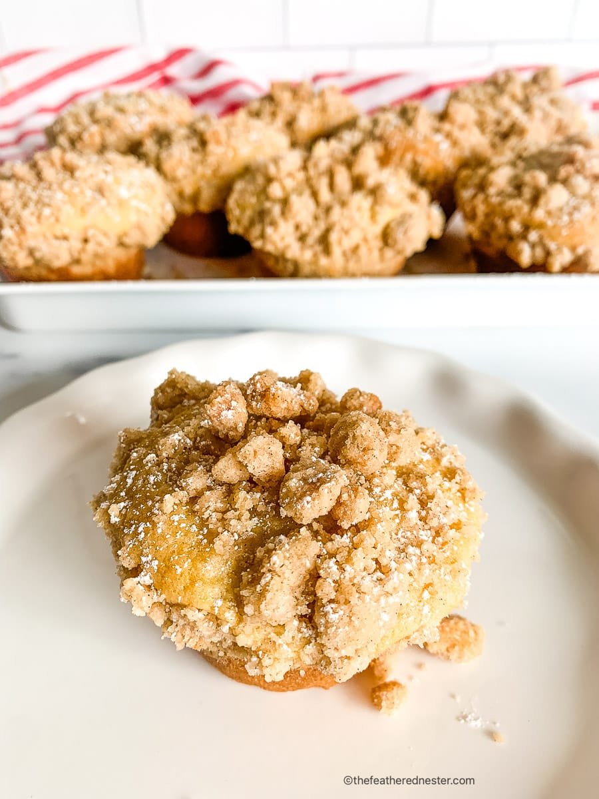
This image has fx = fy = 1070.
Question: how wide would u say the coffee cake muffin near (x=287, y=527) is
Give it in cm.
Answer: 7.9 cm

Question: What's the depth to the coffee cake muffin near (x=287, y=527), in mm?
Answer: 221 mm

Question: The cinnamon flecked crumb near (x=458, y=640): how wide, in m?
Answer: 0.014 m

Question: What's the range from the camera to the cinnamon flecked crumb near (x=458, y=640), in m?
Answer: 0.243 m

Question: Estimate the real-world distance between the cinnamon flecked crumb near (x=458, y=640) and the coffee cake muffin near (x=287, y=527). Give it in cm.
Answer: 5.2 cm

